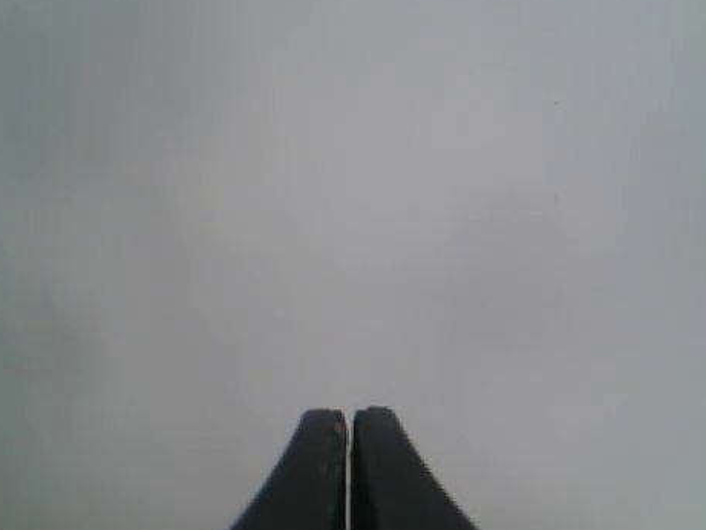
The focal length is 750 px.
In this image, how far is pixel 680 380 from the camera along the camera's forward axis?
542mm

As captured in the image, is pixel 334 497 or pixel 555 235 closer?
pixel 334 497

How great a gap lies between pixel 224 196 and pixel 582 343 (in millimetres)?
309

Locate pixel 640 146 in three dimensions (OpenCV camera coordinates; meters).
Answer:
(0.190, -0.078, 0.502)

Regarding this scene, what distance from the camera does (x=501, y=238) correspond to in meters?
0.559

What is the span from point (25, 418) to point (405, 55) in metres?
0.556

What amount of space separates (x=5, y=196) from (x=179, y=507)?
1.142 feet

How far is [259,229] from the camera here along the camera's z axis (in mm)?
631

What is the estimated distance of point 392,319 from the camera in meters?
0.616

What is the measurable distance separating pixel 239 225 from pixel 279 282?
0.193 ft

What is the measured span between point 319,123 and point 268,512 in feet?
1.695

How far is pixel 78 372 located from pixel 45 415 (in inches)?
3.03

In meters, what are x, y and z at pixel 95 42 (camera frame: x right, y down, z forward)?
(-0.213, -0.185, 0.625)

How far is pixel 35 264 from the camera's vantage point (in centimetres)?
72.4

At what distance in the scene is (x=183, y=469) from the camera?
74.6 cm

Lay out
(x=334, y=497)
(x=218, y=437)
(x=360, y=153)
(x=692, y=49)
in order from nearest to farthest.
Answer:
(x=334, y=497) < (x=692, y=49) < (x=360, y=153) < (x=218, y=437)

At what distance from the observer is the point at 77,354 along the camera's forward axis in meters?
0.743

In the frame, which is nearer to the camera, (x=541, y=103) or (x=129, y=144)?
(x=541, y=103)

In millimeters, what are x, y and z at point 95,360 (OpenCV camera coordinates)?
(-251, 93, 738)

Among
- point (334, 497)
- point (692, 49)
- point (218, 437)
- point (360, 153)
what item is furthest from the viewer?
point (218, 437)

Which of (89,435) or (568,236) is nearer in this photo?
(568,236)

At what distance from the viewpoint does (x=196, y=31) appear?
1.943 ft

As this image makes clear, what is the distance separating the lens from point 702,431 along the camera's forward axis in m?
0.548
